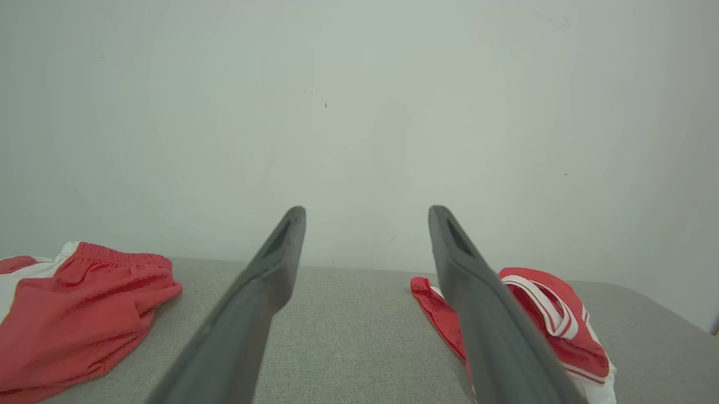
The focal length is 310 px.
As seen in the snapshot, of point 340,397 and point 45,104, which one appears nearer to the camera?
point 340,397

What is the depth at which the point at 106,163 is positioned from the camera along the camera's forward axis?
0.52 metres

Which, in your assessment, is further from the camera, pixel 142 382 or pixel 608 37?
pixel 608 37

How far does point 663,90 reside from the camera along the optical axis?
67.6 cm

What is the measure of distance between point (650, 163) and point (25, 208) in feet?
4.31

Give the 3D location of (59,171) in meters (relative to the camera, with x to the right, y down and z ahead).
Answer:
(-0.515, -0.052, 0.510)

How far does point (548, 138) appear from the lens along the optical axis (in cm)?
65.8

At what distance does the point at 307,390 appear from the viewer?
261 mm

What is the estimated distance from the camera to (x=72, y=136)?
49.9cm

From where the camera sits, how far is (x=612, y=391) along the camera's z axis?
287mm

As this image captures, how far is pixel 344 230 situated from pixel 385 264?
0.12m

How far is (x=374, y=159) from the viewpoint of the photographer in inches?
23.69

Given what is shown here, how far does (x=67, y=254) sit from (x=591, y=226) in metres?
0.96

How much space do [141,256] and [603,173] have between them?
903 mm

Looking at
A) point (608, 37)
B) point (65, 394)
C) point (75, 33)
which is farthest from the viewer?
point (608, 37)

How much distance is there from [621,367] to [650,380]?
31mm

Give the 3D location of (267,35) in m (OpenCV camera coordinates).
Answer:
(-0.158, -0.286, 0.512)

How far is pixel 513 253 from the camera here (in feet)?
2.36

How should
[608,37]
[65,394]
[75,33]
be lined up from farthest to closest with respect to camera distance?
[608,37], [75,33], [65,394]

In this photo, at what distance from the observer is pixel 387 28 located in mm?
542

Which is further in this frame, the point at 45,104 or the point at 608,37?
the point at 608,37

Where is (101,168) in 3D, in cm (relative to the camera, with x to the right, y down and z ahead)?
(-44.5, -5.7, 52.1)

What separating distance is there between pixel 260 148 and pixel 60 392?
0.41 metres
